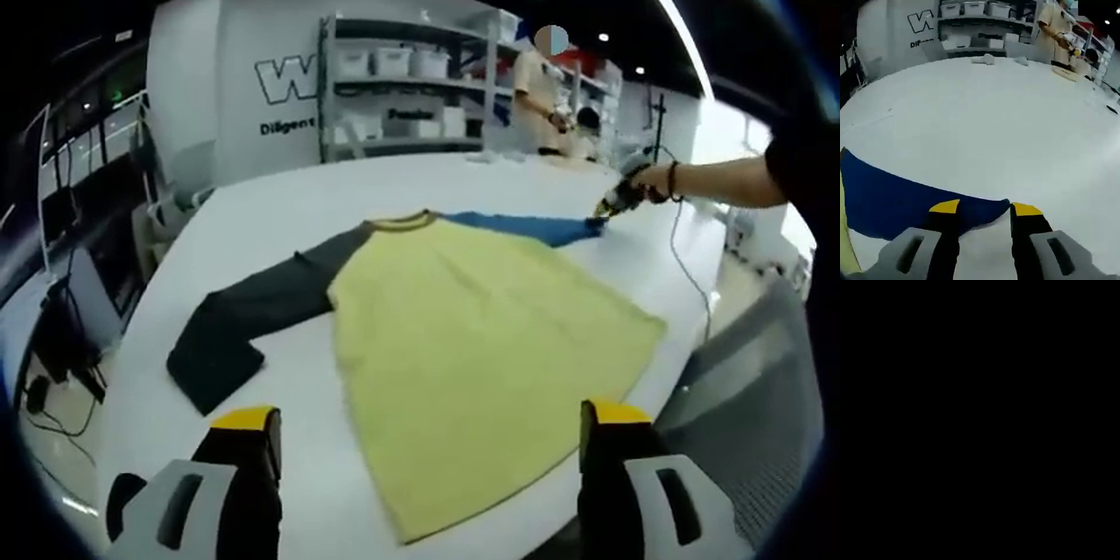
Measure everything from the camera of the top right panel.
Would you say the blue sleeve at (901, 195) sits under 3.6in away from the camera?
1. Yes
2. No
2. No
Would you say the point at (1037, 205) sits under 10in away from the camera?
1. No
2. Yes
2. Yes
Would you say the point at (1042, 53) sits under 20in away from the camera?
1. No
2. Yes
1. No
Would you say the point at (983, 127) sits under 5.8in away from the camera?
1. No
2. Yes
1. No
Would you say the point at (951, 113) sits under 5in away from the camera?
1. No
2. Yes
1. No
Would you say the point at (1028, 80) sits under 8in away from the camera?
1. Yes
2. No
2. No
